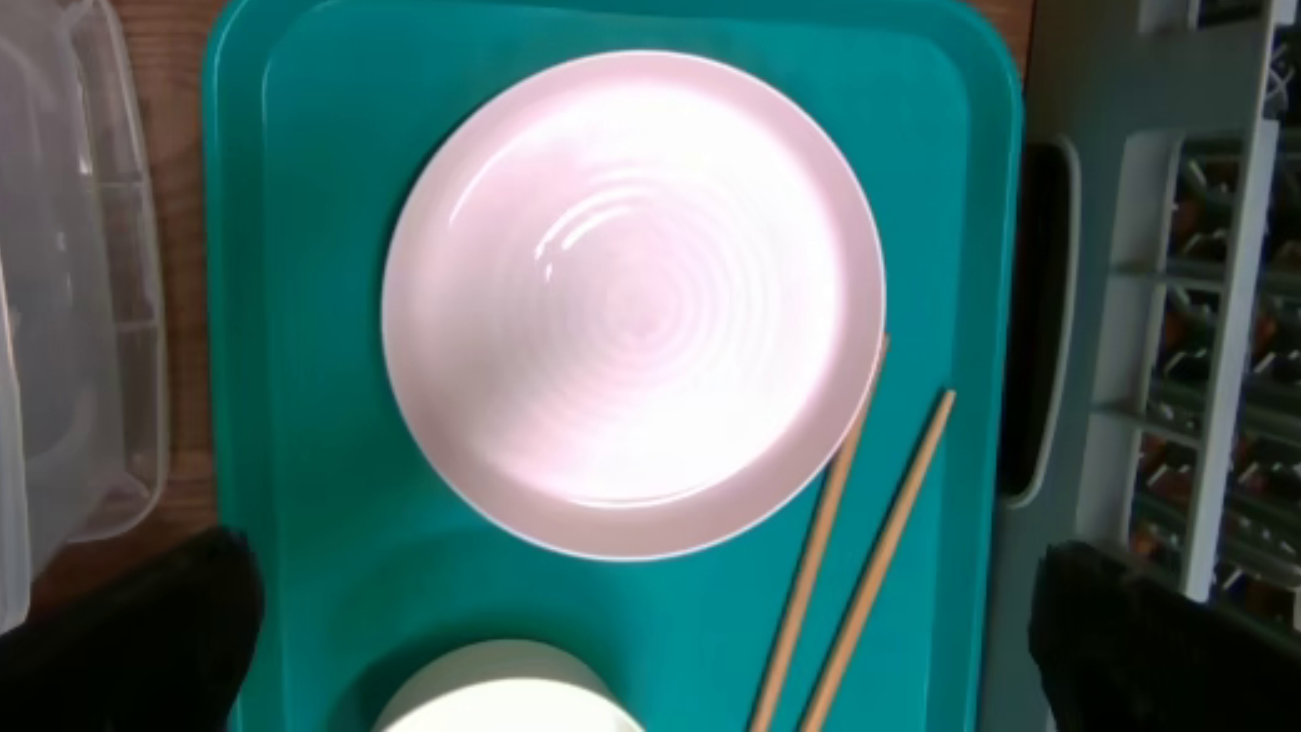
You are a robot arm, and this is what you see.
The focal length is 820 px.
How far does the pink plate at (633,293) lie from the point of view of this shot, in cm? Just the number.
31
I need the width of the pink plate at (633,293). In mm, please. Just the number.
187
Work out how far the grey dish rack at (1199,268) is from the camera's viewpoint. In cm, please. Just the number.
27
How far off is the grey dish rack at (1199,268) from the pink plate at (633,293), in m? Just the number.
0.20
